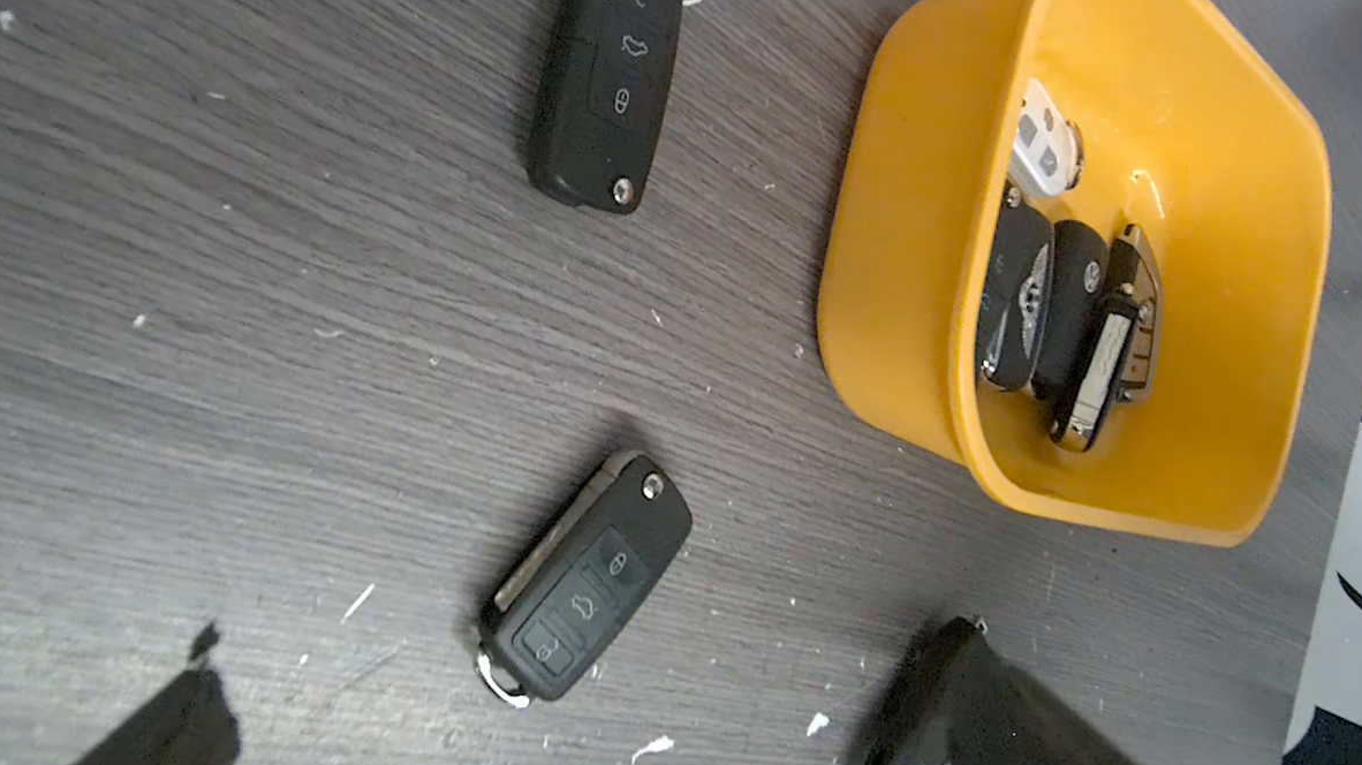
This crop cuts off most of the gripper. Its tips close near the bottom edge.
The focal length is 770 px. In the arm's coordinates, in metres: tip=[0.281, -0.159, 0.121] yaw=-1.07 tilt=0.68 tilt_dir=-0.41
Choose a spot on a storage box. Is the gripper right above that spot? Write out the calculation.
Storage box: pixel (894, 236)
Spot straight below the gripper: (342, 479)
Gap right in the image: about 0.151 m
Gap up in the image: about 0.053 m
Image right, in the arm's axes = (cos(yaw), sin(yaw)) = (cos(-1.07), sin(-1.07)) = (0.480, -0.877)
Image up, in the arm's axes = (-sin(yaw), cos(yaw)) = (0.877, 0.480)
Move = gap right * image right + gap up * image up = 0.151 * (0.480, -0.877) + 0.053 * (0.877, 0.480) = (0.119, -0.107) m
Target = tip + move = (0.281, -0.159) + (0.119, -0.107) = (0.400, -0.266) m
Length of the move = sqrt(0.119^2 + (-0.107)^2) = 0.160 m
Lined up (within 0.02 m)? 0.160 >= 0.02, so no
